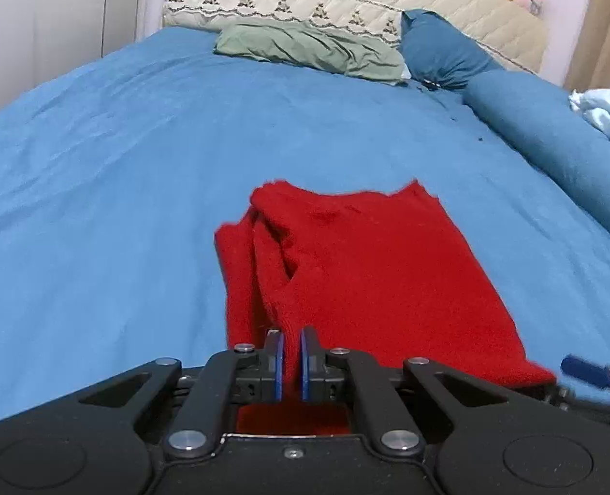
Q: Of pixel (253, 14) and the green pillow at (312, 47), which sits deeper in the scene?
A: pixel (253, 14)
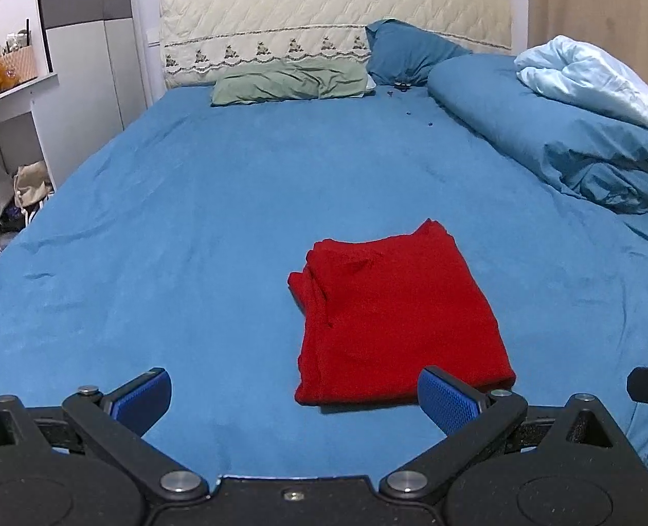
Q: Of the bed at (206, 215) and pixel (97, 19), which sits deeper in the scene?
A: pixel (97, 19)
